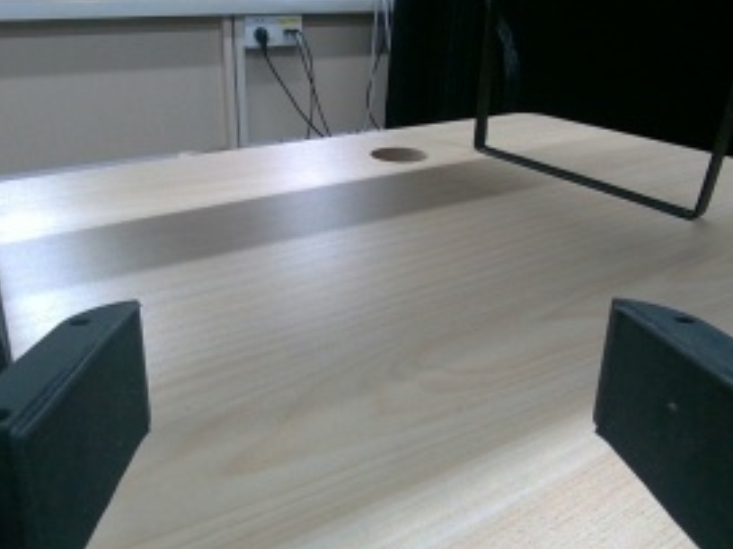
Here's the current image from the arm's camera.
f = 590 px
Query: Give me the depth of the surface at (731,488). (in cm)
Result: Looks like 7.3 cm.
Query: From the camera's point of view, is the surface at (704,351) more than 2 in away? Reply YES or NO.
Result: YES
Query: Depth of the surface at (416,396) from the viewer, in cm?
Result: About 21.3 cm.
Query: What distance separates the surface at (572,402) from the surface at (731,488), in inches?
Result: I get 5.7 in.
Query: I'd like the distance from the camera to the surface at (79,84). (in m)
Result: It's about 1.241 m away.
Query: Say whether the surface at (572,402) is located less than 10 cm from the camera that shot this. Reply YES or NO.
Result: NO
